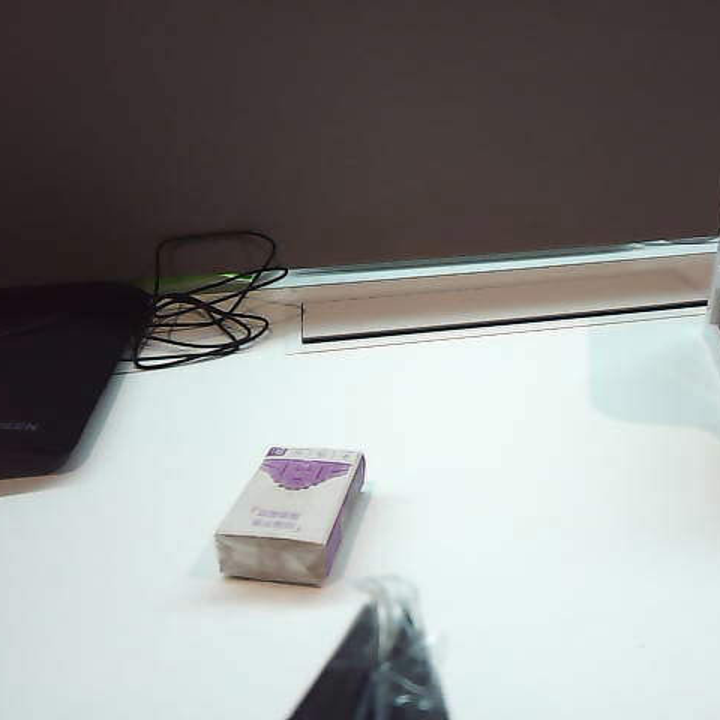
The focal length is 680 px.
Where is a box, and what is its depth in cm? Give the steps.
Position in the image: (282, 528)
Endpoints: (235, 506), (346, 520)
Apparent size = sqrt((346 - 235)^2 + (520 - 506)^2) = 112 px
Physical size: about 5.6 cm
Distance = focal length * physical size / apparent size = 680 * 5.6 / 112 = 34.0 cm
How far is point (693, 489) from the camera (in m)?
0.39
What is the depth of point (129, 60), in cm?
57.8
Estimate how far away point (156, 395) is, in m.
0.48
